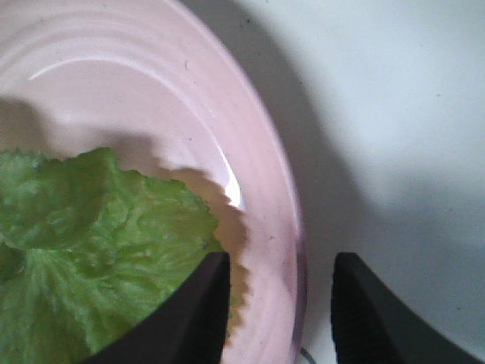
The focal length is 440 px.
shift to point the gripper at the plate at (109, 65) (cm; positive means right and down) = [-6.7, -4.9]
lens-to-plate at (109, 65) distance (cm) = 17.0
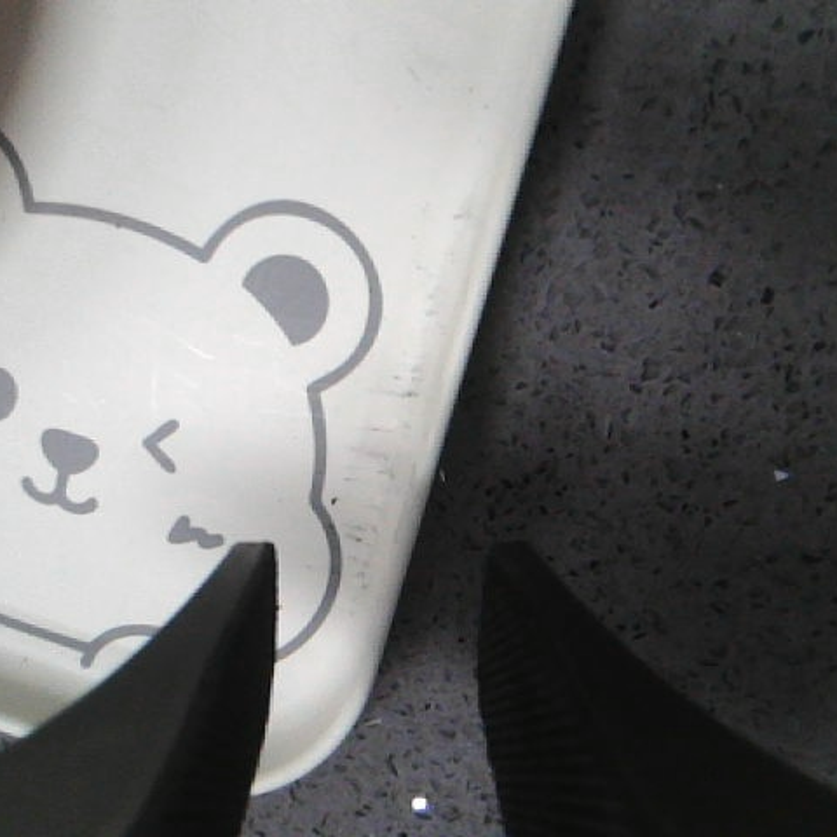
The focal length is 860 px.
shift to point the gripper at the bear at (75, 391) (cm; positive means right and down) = [-5.9, -1.0]
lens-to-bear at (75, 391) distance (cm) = 16.8
